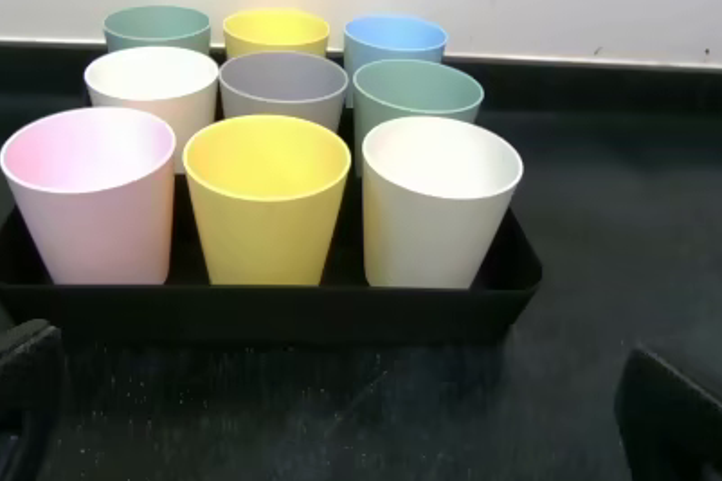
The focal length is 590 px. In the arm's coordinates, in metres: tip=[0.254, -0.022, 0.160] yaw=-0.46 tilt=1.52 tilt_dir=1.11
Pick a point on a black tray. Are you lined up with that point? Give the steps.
Black tray: pixel (261, 310)
Where the gripper would land if lowered straight down: below the image
Error right in the image ≈ -0.025 m
Error up in the image ≈ 0.137 m
Image right, in the arm's axes = (cos(yaw), sin(yaw)) = (cos(-0.46), sin(-0.46)) = (0.896, -0.444)
Image up, in the arm's axes = (-sin(yaw), cos(yaw)) = (0.444, 0.896)
Move = error right * image right + error up * image up = -0.025 * (0.896, -0.444) + 0.137 * (0.444, 0.896) = (0.038, 0.134) m
Goal = tip + move = (0.254, -0.022) + (0.038, 0.134) = (0.292, 0.112) m
Distance to move = sqrt(0.038^2 + 0.134^2) = 0.139 m
Lined up (within 0.02 m)? 0.139 >= 0.02, so no
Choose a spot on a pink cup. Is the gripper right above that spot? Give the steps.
Pink cup: pixel (90, 195)
Where the gripper would land if lowered straight down: below the image
Error right in the image ≈ -0.096 m
Error up in the image ≈ 0.133 m
Image right, in the arm's axes = (cos(yaw), sin(yaw)) = (cos(-0.46), sin(-0.46)) = (0.896, -0.444)
Image up, in the arm's axes = (-sin(yaw), cos(yaw)) = (0.444, 0.896)
Move = error right * image right + error up * image up = -0.096 * (0.896, -0.444) + 0.133 * (0.444, 0.896) = (-0.027, 0.162) m
Goal = tip + move = (0.254, -0.022) + (-0.027, 0.162) = (0.227, 0.140) m
Distance to move = sqrt((-0.027)^2 + 0.162^2) = 0.164 m
Lined up (within 0.02 m)? 0.164 >= 0.02, so no
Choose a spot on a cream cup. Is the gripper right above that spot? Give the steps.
Cream cup: pixel (438, 200)
Where the gripper would land if lowered straight down: below the image
Error right in the image ≈ 0.048 m
Error up in the image ≈ 0.150 m
Image right, in the arm's axes = (cos(yaw), sin(yaw)) = (cos(-0.46), sin(-0.46)) = (0.896, -0.444)
Image up, in the arm's axes = (-sin(yaw), cos(yaw)) = (0.444, 0.896)
Move = error right * image right + error up * image up = 0.048 * (0.896, -0.444) + 0.150 * (0.444, 0.896) = (0.110, 0.113) m
Goal = tip + move = (0.254, -0.022) + (0.110, 0.113) = (0.364, 0.091) m
Distance to move = sqrt(0.110^2 + 0.113^2) = 0.158 m
Lined up (within 0.02 m)? 0.158 >= 0.02, so no
